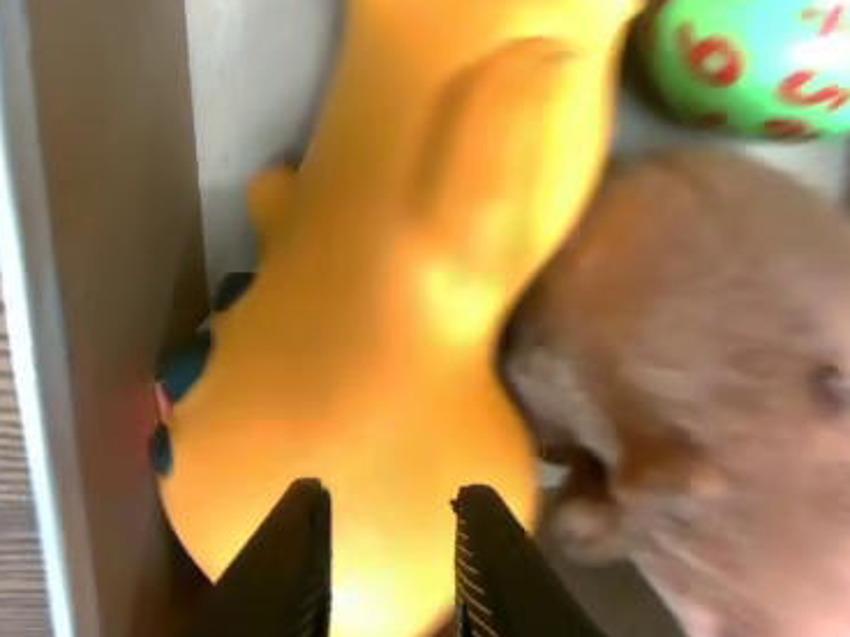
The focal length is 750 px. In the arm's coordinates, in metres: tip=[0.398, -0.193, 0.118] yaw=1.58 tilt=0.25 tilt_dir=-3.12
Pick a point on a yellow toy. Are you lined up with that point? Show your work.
Yellow toy: at (345, 395)
Where the gripper would land: (393, 388)
Offset right in the picture ≈ -0.009 m
Offset up in the picture ≈ -0.002 m
Picture right, in the arm's axes = (cos(yaw), sin(yaw)) = (cos(1.58), sin(1.58)) = (-0.009, 1.000)
Picture up, in the arm's axes = (-sin(yaw), cos(yaw)) = (-1.000, -0.009)
Move = offset right · picture right + offset up · picture up = -0.009 · (-0.009, 1.000) + (-0.002) · (-1.000, -0.009) = (0.002, -0.009) m
New position = tip + move = (0.398, -0.193) + (0.002, -0.009) = (0.400, -0.202) m
Length of the move = √(0.002² + (-0.009)²) = 0.009 m
Lined up (within 0.02 m)? 0.009 < 0.02, so yes
